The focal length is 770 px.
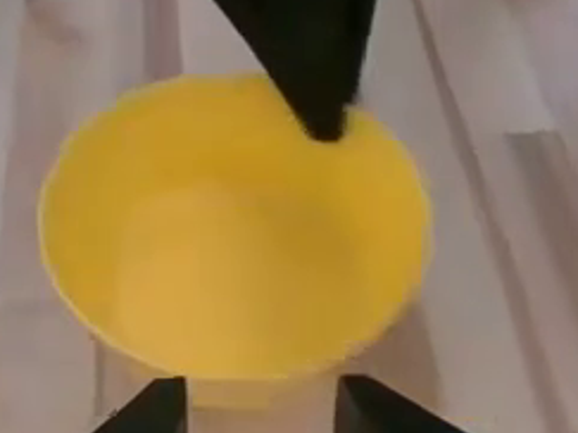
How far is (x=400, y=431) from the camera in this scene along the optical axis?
3.38 inches

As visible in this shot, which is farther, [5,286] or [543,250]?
[543,250]

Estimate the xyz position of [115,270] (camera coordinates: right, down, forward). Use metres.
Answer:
(-0.061, 0.019, 0.263)

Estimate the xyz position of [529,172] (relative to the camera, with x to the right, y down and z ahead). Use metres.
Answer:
(0.108, -0.019, 0.371)

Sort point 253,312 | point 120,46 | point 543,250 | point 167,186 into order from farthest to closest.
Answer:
point 120,46 > point 543,250 > point 167,186 > point 253,312

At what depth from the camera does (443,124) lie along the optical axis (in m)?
0.39

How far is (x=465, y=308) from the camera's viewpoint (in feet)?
1.06

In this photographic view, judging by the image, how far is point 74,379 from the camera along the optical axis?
290 mm

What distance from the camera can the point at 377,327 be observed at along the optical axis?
0.23 m

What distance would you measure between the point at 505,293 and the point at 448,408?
6.0 centimetres

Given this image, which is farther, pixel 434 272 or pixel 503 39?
pixel 503 39

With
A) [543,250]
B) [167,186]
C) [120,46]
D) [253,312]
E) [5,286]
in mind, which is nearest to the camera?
[253,312]

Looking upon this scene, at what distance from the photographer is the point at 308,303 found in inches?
10.44

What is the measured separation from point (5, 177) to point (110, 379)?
0.12 metres

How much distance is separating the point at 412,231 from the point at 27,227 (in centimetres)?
17.7

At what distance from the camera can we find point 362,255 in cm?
27.0

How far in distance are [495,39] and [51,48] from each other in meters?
0.24

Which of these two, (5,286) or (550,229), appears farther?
(550,229)

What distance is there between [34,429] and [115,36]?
0.751 ft

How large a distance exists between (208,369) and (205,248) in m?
0.05

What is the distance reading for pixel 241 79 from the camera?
271 millimetres

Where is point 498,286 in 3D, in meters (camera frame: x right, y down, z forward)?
(0.085, 0.030, 0.330)

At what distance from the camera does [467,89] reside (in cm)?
40.5
